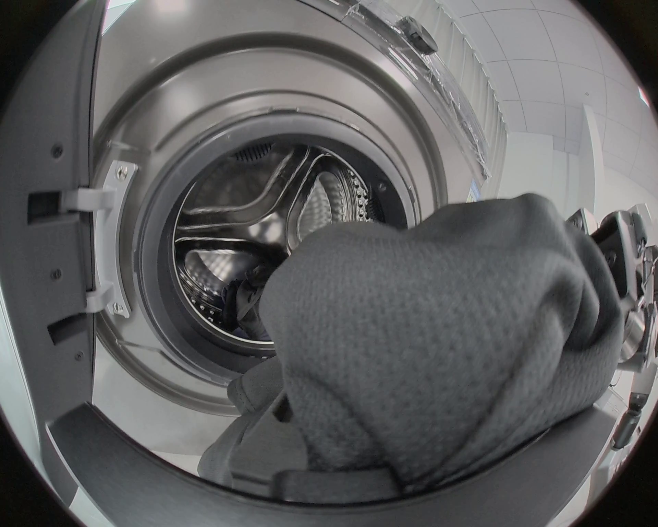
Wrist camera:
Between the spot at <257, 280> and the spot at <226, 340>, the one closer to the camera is the spot at <226, 340>.
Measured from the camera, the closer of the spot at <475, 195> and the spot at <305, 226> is the spot at <475, 195>.
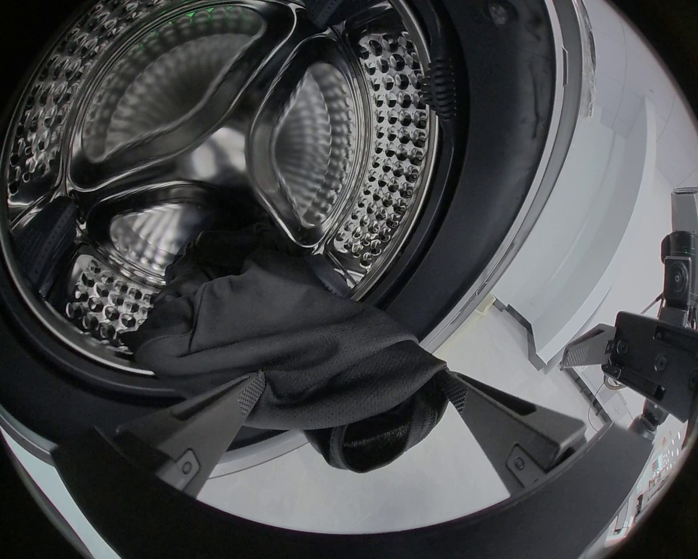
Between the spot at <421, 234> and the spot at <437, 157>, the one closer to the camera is the spot at <437, 157>.
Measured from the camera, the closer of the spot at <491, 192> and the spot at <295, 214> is the spot at <491, 192>.
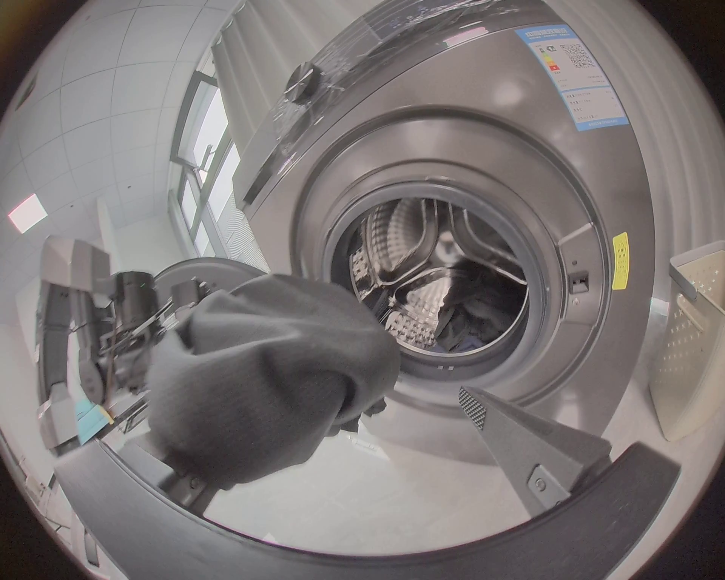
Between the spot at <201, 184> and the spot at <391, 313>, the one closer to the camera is the spot at <391, 313>.
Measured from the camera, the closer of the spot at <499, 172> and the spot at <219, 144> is the spot at <499, 172>.
